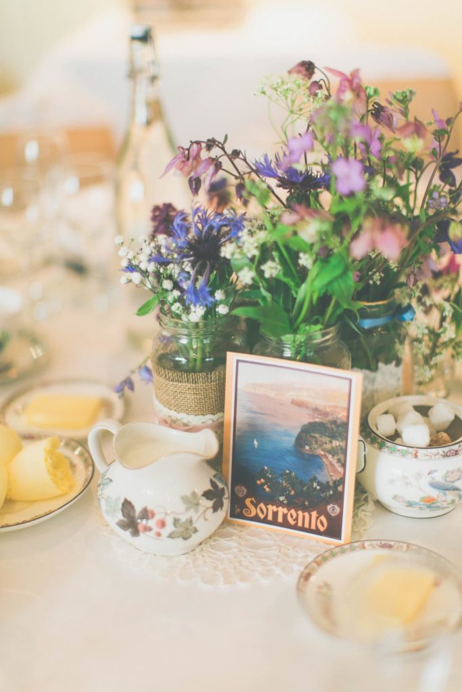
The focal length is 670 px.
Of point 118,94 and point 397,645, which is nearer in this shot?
point 397,645

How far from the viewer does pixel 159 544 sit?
2.28ft

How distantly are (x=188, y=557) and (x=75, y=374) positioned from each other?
50 centimetres

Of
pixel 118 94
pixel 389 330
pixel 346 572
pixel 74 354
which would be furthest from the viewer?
pixel 118 94

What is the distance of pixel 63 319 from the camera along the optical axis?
52.6 inches

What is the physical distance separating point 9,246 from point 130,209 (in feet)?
0.87

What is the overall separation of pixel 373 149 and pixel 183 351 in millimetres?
291

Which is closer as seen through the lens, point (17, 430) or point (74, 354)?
point (17, 430)

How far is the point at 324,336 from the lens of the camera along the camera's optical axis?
0.71 meters

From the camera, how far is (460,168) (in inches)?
31.6

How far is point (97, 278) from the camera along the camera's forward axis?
59.5 inches

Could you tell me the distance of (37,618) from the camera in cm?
66

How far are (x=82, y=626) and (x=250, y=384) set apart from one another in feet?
0.95

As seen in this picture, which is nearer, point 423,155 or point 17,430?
point 423,155

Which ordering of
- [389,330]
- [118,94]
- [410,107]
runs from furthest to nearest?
[118,94] → [410,107] → [389,330]

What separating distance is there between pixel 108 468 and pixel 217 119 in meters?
2.19

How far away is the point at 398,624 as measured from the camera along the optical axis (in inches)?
22.0

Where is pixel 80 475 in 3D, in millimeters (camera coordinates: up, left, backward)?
(-161, 187, -841)

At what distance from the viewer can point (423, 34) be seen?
9.08ft

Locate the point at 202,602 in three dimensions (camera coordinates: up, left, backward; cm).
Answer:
(-25, 3, -67)

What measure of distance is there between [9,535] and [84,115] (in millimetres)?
2405

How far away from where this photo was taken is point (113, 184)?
1.29 meters

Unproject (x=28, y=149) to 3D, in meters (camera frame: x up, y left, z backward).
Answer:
(0.48, 0.50, -1.66)
